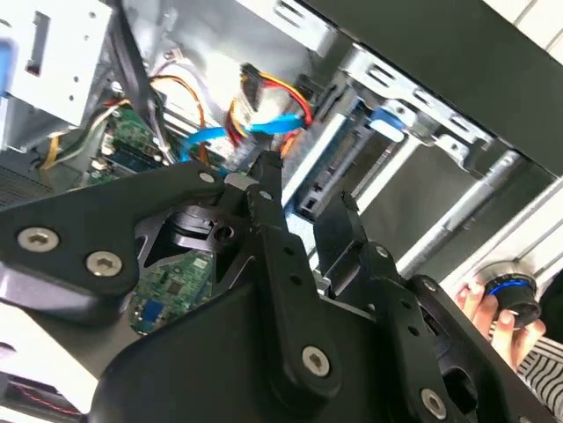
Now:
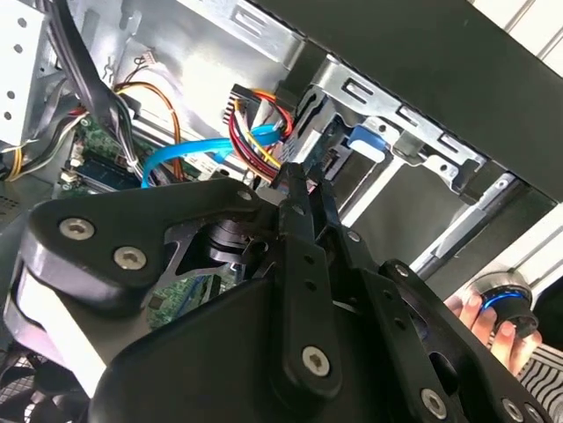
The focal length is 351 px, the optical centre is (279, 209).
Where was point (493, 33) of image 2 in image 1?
[503, 26]
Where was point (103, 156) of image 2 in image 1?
[131, 146]
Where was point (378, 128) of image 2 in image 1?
[396, 110]
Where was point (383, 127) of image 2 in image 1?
[401, 109]
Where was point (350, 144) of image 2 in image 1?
[372, 125]
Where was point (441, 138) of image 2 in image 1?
[452, 118]
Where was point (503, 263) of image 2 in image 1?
[509, 251]
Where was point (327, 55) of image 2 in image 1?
[353, 44]
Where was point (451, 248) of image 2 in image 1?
[461, 221]
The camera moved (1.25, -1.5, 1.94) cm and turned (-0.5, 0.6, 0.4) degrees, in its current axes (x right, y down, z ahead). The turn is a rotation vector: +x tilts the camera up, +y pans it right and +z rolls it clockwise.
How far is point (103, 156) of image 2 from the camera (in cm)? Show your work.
Match in image 1: (131, 146)
Lens distortion: small
Without the rotation = (131, 146) rotated by (0.5, -0.6, -0.4) degrees = (126, 144)
Disparity in x = 126 − 103 = 23 px
Pixels from centre = 126 − 279 = -153 px
Depth = (focal length × move right − pixels from centre × move ahead) / disparity = (351 × 1.25 − (-153) × 1.94) / 23 = (438.75 − (-296.82)) / 23 = 735.57 / 23 = 32.0 cm
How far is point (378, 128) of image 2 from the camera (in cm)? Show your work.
Match in image 1: (396, 110)
Lens distortion: small
Without the rotation = (396, 110) rotated by (0.5, -0.6, -0.4) degrees = (392, 106)
Disparity in y = 106 − 128 = -22 px
Pixels from centre = 106 − 209 = -103 px
Depth = (focal length × move down − pixels from centre × move ahead) / disparity = (351 × (-1.5) − (-103) × 1.94) / (-22) = (-526.5 − (-199.82)) / (-22) = -326.68 / (-22) = 14.8 cm
